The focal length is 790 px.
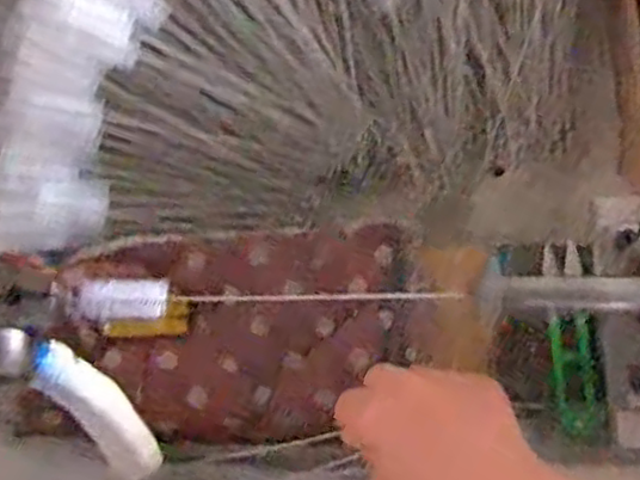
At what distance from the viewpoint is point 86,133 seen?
0.49 metres

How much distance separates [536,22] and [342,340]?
24.2 cm

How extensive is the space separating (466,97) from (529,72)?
0.148 feet

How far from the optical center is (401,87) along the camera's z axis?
1.742 feet

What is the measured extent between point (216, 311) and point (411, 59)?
8.23 inches

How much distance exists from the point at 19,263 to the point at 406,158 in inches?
10.17

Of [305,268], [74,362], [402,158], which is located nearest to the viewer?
[74,362]

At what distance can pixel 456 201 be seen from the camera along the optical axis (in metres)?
0.56

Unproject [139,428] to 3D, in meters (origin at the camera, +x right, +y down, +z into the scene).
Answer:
(-0.100, 0.104, 0.442)

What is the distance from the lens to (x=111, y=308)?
0.40 m

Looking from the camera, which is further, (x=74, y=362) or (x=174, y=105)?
(x=174, y=105)

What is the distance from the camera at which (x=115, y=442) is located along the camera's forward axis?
1.418ft

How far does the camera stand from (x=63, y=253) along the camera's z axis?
0.49 meters

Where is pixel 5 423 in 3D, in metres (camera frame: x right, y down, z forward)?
(-0.198, 0.115, 0.501)

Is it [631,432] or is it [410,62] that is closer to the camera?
[631,432]

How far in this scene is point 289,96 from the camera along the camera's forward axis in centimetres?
52.1

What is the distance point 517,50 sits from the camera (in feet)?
1.70

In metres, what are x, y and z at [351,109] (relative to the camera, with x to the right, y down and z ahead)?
(0.021, -0.088, 0.532)

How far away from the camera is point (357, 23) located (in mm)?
510

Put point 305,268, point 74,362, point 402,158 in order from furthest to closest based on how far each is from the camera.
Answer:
point 402,158, point 305,268, point 74,362

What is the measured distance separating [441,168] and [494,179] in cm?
4.3

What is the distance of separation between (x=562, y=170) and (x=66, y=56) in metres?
0.34

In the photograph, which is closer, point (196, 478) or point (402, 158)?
point (196, 478)
